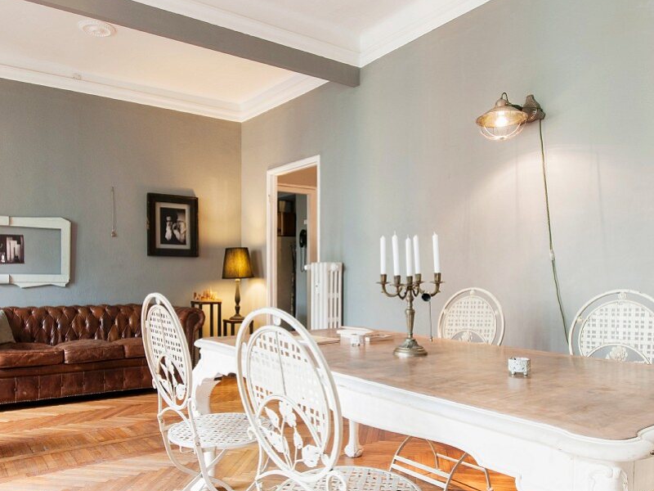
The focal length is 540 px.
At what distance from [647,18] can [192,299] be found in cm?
483

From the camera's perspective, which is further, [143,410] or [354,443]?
[143,410]

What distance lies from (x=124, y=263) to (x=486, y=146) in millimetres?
3842

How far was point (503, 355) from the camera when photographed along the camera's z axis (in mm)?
2203

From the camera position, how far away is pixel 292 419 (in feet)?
4.73

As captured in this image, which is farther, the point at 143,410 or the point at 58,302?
the point at 58,302

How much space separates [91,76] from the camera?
544cm

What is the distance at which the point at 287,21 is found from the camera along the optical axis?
171 inches

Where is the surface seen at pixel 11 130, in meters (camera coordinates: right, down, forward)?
(-2.98, -1.08, 5.04)

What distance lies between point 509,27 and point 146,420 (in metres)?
3.72

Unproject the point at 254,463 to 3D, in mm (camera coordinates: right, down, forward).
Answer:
(-418, 1254, 3052)

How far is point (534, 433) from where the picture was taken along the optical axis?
1.20 m

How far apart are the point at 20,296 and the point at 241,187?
2.68m

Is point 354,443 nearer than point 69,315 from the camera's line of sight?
Yes

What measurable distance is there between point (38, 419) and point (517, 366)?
144 inches

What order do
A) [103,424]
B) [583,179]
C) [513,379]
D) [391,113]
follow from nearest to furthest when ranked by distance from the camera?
1. [513,379]
2. [583,179]
3. [103,424]
4. [391,113]

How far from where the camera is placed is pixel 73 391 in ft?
14.6

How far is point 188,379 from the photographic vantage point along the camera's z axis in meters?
1.90

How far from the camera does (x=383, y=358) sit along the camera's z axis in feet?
6.88

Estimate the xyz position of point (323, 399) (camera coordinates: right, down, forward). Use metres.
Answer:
(-0.01, 0.38, 1.33)

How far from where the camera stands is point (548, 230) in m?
3.33

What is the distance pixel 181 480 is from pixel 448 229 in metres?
2.45

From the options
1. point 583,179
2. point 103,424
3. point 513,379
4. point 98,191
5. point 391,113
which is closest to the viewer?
point 513,379
